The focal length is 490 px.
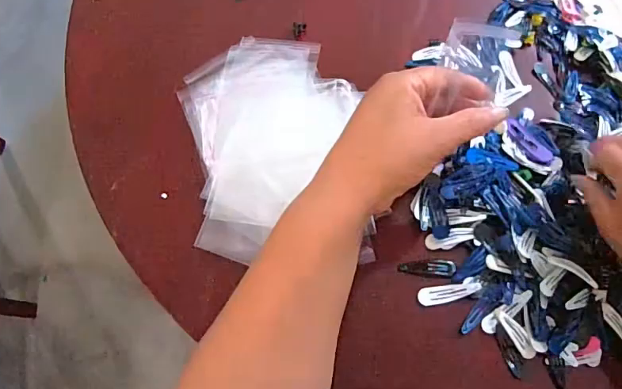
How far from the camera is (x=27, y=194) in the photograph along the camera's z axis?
134.6cm

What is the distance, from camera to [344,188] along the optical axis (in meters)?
0.291

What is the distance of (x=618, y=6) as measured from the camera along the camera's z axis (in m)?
0.482

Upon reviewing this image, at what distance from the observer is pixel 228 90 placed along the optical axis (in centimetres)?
43.5

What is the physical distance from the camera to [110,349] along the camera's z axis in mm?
1170

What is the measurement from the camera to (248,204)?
0.386 metres

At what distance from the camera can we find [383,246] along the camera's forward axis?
0.376m

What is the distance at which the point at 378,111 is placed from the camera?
0.299 metres
